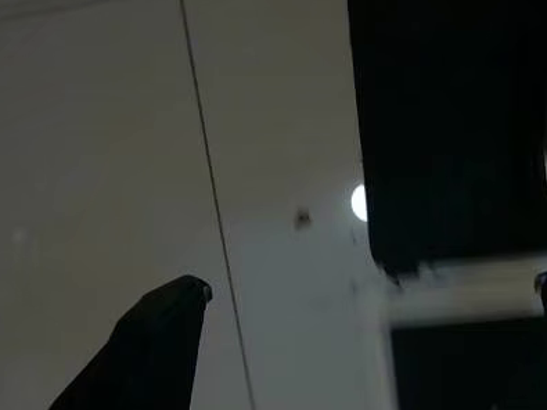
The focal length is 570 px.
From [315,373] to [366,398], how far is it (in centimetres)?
6.5

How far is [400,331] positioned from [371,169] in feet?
0.584

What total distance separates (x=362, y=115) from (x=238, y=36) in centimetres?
14.9

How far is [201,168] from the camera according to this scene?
24.58 inches

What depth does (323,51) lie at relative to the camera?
0.555 metres

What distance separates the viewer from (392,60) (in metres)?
0.534

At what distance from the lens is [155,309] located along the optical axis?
9.2 cm

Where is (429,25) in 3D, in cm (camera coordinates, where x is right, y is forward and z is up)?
(14.6, 51.7, 16.7)

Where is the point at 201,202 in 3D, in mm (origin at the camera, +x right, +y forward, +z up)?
(-77, 632, 2)

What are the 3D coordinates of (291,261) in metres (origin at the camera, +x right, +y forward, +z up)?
(0.021, 0.614, -0.061)

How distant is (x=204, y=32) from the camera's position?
0.590m

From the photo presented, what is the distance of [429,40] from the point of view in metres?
0.520

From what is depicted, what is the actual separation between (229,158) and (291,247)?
0.380 ft

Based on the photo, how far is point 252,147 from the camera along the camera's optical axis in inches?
23.66

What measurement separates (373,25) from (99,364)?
50.7 centimetres

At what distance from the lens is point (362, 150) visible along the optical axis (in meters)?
0.561

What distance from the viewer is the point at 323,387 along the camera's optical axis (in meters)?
0.637
